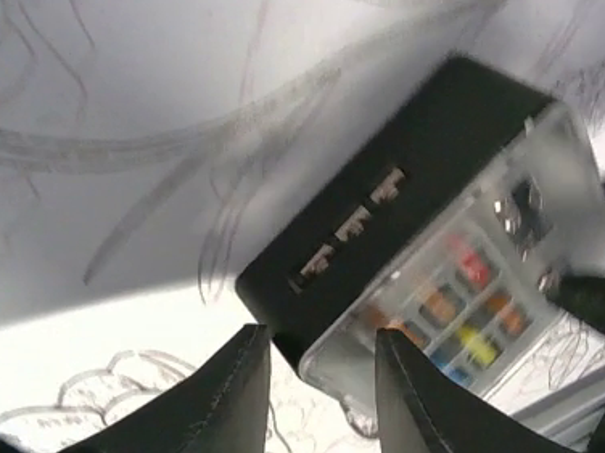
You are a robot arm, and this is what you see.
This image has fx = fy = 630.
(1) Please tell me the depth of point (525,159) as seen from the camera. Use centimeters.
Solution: Approximately 14.6 centimeters.
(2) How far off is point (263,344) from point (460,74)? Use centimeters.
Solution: About 8.3 centimeters apart.
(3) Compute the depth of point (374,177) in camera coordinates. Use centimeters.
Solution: The camera is 15.6 centimeters from point (374,177).
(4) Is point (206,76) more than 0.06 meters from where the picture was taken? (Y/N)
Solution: Y
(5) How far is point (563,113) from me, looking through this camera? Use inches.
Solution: That's 5.7 inches.
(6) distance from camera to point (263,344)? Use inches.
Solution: Maybe 5.1 inches.
